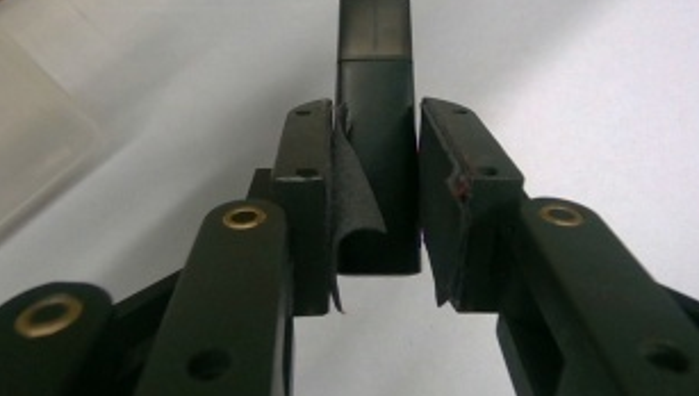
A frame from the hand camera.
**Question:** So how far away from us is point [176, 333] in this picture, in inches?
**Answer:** 2.2 inches from the camera.

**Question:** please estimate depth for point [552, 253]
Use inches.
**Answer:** The camera is 2.7 inches from point [552, 253].

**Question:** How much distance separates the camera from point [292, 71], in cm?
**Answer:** Somewhere near 16.4 centimeters.

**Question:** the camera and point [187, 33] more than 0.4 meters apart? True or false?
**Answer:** False

